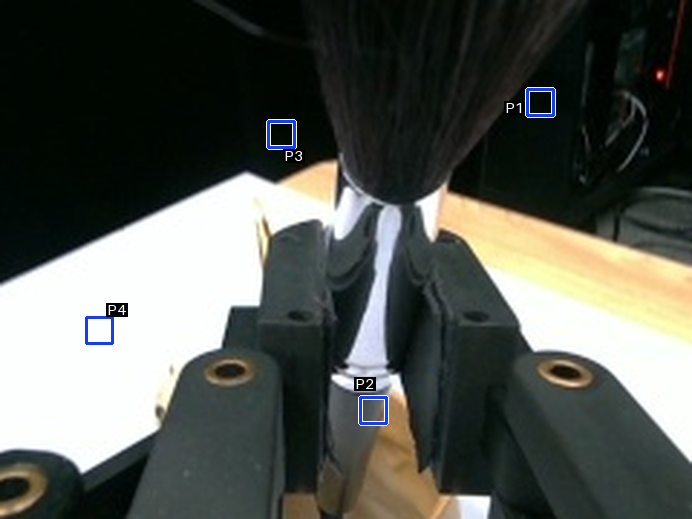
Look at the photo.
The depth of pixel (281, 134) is 122.3 cm.
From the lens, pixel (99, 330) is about 36.9 cm away.
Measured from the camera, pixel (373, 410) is 10.5 cm away.
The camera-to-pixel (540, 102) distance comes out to 142.8 cm.
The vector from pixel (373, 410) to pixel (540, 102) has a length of 144.1 cm.
